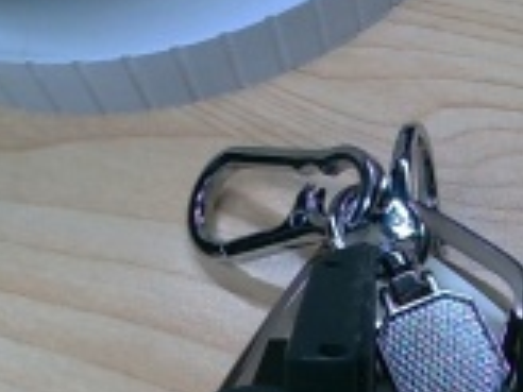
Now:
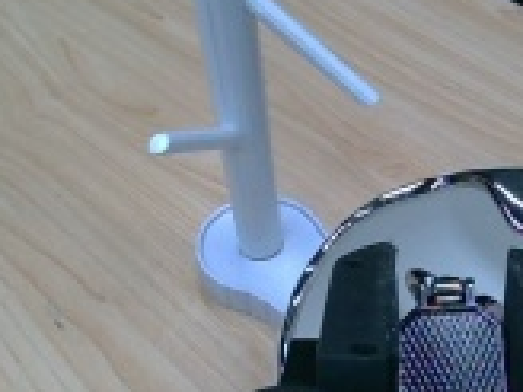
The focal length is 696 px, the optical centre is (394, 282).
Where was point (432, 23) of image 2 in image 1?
out of view
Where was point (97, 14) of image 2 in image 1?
out of view
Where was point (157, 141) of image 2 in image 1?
out of view
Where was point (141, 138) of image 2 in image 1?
out of view
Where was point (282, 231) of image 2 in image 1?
out of view
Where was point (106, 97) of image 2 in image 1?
out of view
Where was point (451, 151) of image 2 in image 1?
out of view
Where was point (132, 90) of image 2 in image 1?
out of view
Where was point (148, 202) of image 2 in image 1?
out of view
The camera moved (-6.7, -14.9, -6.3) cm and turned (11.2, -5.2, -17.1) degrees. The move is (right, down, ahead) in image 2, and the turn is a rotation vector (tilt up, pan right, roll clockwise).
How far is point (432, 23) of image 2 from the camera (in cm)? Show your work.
In image 1: out of view, so can't triangulate
Depth by eye: about 45.4 cm
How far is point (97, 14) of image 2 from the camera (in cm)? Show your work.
In image 1: out of view, so can't triangulate
Depth by eye: about 44.9 cm
